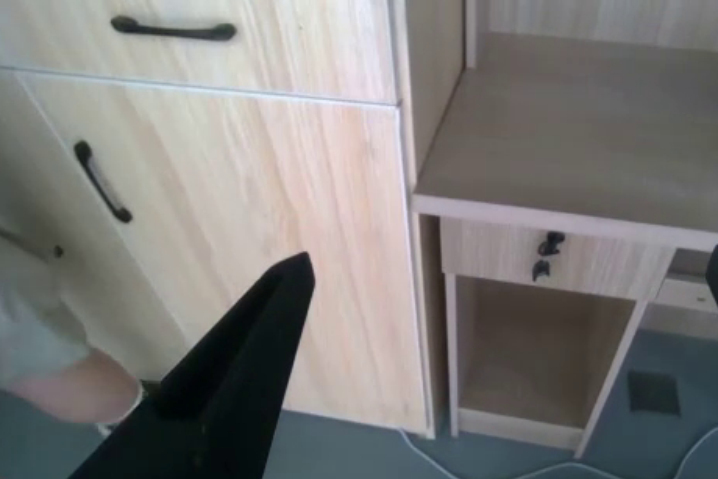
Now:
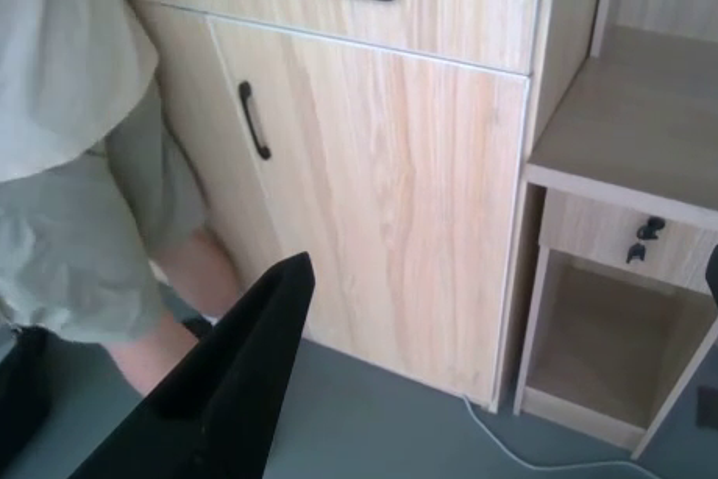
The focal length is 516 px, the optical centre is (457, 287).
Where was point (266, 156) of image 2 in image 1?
[126, 219]
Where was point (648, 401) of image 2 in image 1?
[582, 401]
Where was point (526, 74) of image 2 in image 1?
[394, 103]
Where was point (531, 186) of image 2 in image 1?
[423, 216]
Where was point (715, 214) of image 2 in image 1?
[610, 222]
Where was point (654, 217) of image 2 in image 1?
[553, 232]
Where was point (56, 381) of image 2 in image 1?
out of view
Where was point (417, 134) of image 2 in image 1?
[290, 178]
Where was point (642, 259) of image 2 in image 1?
[548, 275]
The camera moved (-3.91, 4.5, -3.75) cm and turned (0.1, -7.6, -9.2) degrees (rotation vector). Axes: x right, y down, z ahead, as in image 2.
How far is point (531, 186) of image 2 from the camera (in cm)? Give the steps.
In image 1: (423, 216)
Lens distortion: small
Without the rotation = (423, 216) rotated by (-0.1, 7.6, 9.2) degrees = (503, 218)
Shift in y = 218 - 186 = 32 px
Pixels from centre = 218 - 287 = -69 px
Depth = (focal length * move down - pixels from centre * move ahead) / shift = (516 * 4.5 - (-69) * (-3.75)) / 32 = (2322 - 258.75) / 32 = 2063.25 / 32 = 64.5 cm
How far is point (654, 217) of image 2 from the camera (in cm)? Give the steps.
In image 1: (553, 232)
Lens distortion: small
Without the rotation = (553, 232) rotated by (-0.1, 7.6, 9.2) degrees = (634, 253)
Shift in y = 253 - 217 = 36 px
Pixels from centre = 253 - 287 = -34 px
Depth = (focal length * move down - pixels from centre * move ahead) / shift = (516 * 4.5 - (-34) * (-3.75)) / 36 = (2322 - 127.5) / 36 = 2194.5 / 36 = 61.0 cm
